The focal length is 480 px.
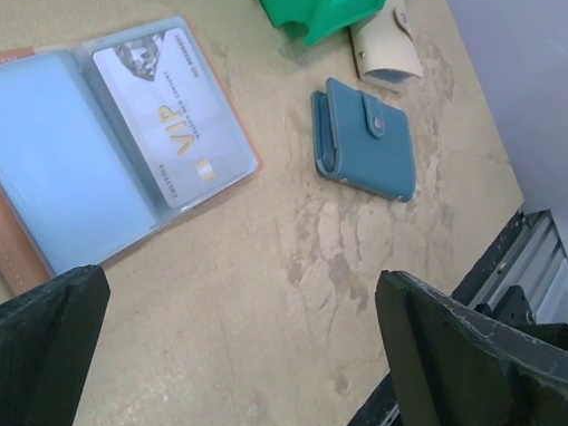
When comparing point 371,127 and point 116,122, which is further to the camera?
point 371,127

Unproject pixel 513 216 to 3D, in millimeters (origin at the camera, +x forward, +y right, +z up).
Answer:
(614, 289, -5)

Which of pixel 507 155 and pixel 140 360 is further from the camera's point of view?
pixel 507 155

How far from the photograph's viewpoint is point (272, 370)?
28.3 centimetres

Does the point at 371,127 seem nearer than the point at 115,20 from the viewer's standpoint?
No

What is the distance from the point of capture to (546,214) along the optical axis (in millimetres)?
677

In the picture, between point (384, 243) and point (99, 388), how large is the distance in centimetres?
25.0

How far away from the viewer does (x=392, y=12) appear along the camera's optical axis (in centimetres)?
42.9

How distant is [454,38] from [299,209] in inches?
15.93

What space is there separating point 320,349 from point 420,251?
159 millimetres

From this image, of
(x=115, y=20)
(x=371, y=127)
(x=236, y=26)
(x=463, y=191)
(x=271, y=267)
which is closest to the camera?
(x=115, y=20)

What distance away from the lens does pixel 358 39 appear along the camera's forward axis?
1.353ft

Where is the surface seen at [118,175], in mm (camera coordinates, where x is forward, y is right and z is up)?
(226, -79, 18)

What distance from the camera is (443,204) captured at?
0.48 meters

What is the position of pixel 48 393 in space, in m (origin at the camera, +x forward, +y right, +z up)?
(0.108, -0.054, -0.041)

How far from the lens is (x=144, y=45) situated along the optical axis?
243mm

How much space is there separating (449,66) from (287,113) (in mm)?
317

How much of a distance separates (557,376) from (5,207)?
0.646ft

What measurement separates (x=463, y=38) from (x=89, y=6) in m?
0.54

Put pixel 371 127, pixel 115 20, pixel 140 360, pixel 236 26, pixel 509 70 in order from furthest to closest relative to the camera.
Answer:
1. pixel 509 70
2. pixel 371 127
3. pixel 236 26
4. pixel 115 20
5. pixel 140 360

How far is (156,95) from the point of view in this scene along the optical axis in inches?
9.59

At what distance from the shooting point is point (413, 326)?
118mm

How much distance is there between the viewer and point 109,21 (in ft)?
0.84
